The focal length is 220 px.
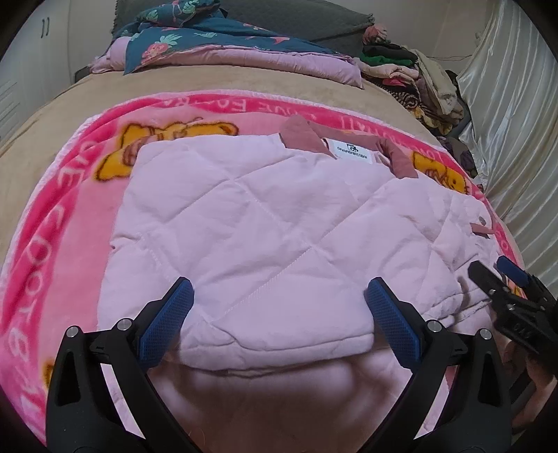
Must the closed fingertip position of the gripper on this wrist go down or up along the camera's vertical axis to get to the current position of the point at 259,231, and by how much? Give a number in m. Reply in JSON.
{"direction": "up", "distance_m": 0.029}

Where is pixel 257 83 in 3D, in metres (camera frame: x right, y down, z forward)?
(-0.069, -0.458, 0.606)

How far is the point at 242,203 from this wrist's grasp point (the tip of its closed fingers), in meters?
0.052

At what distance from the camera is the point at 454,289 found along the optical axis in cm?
12.7

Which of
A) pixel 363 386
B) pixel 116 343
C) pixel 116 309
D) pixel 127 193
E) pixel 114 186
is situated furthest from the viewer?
pixel 114 186

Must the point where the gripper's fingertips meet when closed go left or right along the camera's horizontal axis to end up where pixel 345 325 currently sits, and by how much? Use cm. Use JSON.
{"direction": "right", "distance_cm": 3.4}

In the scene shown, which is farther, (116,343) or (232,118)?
(232,118)

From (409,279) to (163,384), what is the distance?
16.9 centimetres

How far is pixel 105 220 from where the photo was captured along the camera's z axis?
0.179 m

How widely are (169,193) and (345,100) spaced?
764 millimetres

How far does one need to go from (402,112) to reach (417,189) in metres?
0.935

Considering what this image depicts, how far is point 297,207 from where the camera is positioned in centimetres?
14.1

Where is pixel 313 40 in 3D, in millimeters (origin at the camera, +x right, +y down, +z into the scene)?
(276, -1441, 1242)

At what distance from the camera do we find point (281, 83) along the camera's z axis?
2.140 feet

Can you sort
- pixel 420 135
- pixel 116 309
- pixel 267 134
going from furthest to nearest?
pixel 420 135 → pixel 267 134 → pixel 116 309

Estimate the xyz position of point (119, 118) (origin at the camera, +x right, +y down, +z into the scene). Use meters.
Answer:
(-0.293, -0.190, 0.280)

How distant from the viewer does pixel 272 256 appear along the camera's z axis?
116 mm

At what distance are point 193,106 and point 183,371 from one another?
0.418m

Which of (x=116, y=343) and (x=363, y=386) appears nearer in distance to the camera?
(x=116, y=343)

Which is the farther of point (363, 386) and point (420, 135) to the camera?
point (420, 135)

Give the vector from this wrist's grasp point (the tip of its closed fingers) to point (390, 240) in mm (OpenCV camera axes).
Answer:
(76, -21, 2)

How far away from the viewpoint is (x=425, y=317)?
0.104 m

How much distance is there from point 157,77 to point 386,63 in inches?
58.01

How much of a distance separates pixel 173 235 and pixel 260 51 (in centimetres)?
102.3

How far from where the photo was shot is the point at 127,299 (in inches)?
3.64

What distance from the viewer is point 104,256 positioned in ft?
0.511

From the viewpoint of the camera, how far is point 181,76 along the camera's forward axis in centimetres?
59.5
